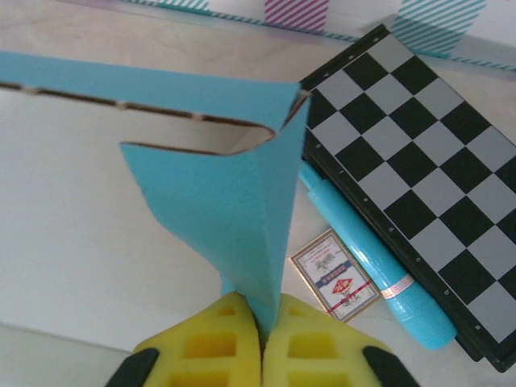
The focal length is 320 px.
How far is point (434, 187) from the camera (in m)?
0.337
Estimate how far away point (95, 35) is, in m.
0.476
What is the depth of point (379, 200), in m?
0.338
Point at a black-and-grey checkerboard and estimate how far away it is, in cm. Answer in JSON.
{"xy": [425, 168], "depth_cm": 34.3}
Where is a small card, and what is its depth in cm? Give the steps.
Position in the image: (344, 289)
Edge pixels: (311, 243), (360, 311)
Span in the image = sqrt((360 - 311)**2 + (311 - 243)**2) = 84 px
Actual span ~ 8.7 cm
Distance from the camera = focal length * actual span / span in the image = 320 * 8.7 / 84 = 33.1 cm
